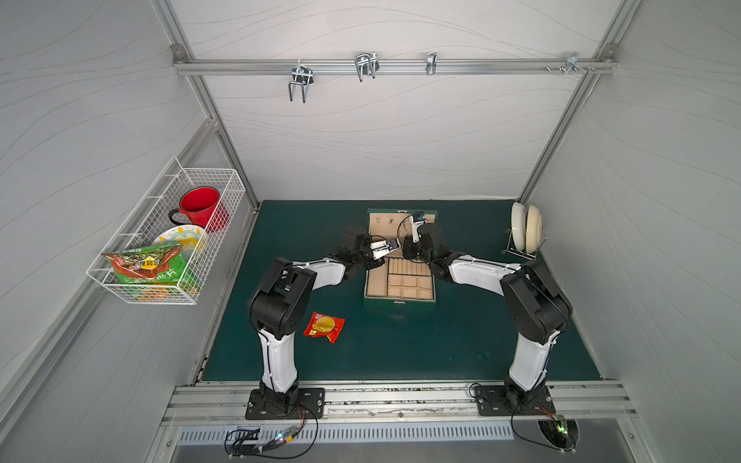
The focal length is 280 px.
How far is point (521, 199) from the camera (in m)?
1.25
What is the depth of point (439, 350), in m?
0.84
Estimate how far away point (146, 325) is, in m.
0.68
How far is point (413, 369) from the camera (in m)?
0.81
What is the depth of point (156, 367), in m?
0.72
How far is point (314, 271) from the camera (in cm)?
55.4
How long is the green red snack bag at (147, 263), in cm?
12.1
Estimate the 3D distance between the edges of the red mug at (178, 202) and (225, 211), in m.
0.11
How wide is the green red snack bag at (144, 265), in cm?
7.1
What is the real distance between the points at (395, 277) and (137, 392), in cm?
71.7
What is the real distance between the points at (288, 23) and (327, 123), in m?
0.30
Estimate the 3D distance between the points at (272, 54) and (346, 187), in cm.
53.1
